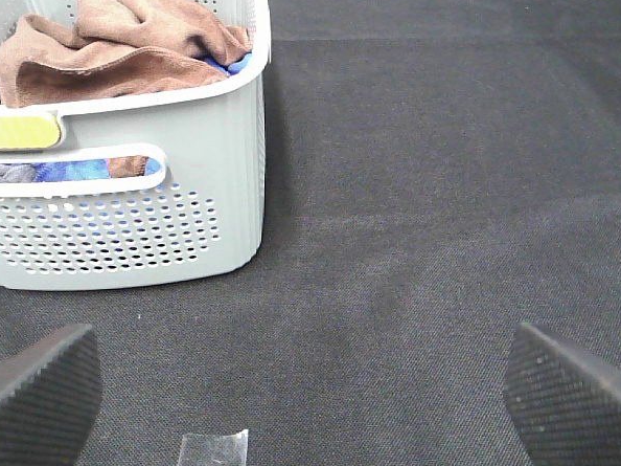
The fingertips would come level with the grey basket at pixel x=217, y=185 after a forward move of 239 millimeters.
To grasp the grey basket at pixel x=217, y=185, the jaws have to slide left.
